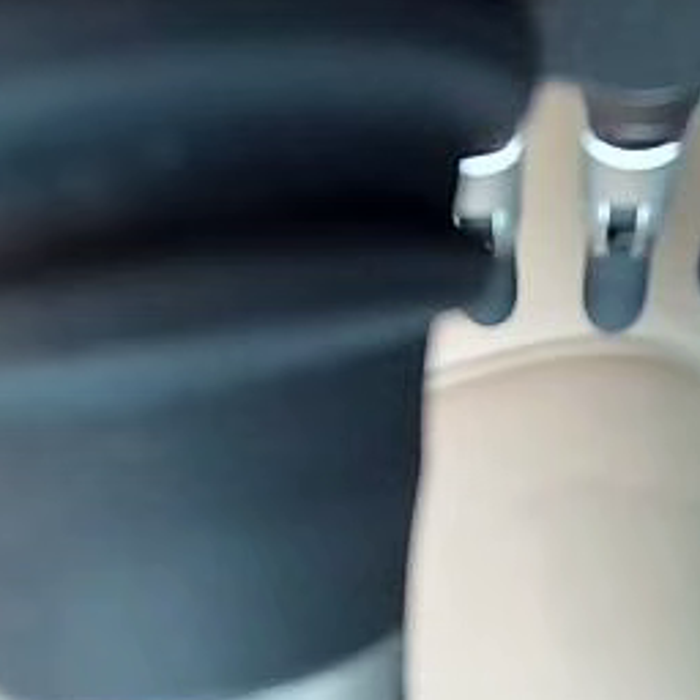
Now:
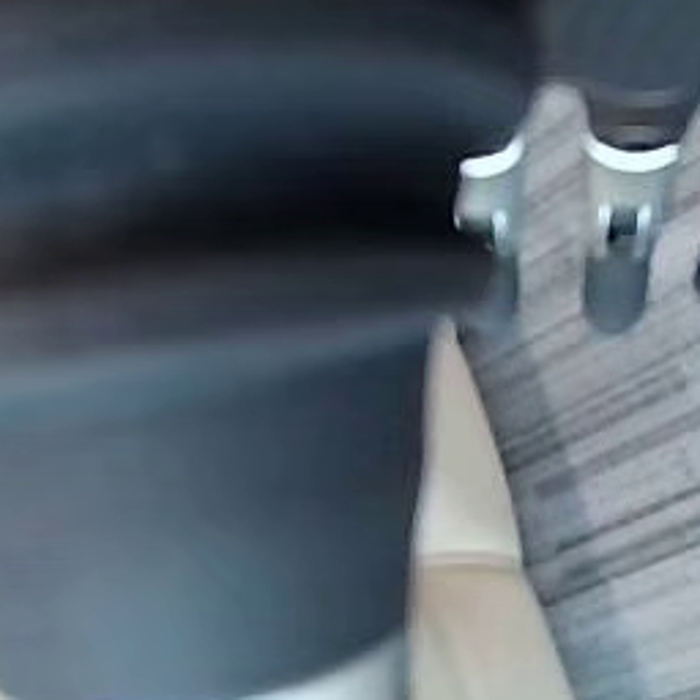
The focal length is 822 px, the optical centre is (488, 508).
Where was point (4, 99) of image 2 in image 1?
on the gripper
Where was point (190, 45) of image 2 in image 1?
on the gripper
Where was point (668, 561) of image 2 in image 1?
out of view
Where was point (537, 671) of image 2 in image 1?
out of view
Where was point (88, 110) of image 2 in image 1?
on the gripper
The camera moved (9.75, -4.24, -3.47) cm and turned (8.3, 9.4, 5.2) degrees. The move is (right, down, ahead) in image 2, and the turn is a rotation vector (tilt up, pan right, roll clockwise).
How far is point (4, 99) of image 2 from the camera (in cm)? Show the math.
Match in image 1: it moves with the camera, so can't triangulate
Depth by eye ~ 4.0 cm
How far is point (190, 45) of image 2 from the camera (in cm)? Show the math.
Match in image 1: it moves with the camera, so can't triangulate
Depth by eye ~ 4.0 cm
